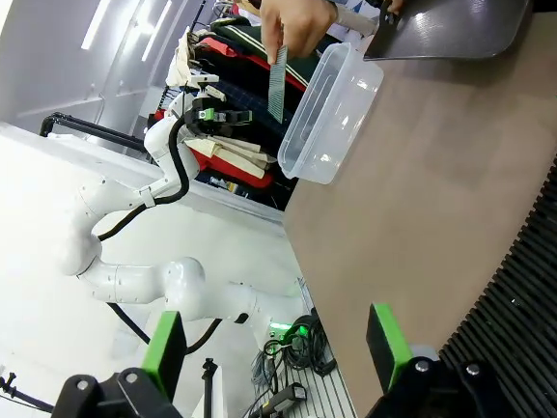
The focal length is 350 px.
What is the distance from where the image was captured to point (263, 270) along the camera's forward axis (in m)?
2.140

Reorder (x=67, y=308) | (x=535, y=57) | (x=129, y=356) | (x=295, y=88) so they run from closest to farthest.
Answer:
1. (x=535, y=57)
2. (x=295, y=88)
3. (x=67, y=308)
4. (x=129, y=356)

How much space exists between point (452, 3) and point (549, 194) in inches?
14.37

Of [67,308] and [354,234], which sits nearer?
[354,234]

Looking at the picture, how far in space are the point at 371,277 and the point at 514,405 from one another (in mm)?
320

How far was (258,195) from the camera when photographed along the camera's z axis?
2.572 meters

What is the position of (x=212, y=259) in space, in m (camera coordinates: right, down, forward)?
(-0.396, 0.302, 2.060)

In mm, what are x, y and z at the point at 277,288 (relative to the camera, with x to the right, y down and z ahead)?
(-5, 507, 2194)

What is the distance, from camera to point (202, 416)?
1.133 m

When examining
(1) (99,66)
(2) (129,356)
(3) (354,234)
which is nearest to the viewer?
(3) (354,234)

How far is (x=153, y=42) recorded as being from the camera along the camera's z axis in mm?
4937

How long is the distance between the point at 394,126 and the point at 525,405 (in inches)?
20.15

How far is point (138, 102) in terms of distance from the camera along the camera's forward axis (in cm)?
565.1

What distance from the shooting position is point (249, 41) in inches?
65.93

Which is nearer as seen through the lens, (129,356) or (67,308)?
(67,308)

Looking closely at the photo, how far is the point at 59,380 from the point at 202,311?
244.6 cm

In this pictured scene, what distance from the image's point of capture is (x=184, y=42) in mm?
1822

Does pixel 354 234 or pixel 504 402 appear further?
pixel 354 234

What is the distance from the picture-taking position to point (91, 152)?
1993mm

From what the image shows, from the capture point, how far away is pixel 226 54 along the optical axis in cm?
171.3

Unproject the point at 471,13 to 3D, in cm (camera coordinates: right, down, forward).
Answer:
(27.6, -27.9, 38.6)

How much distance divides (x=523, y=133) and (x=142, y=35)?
507.1 cm

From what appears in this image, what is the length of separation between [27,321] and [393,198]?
8.866 feet
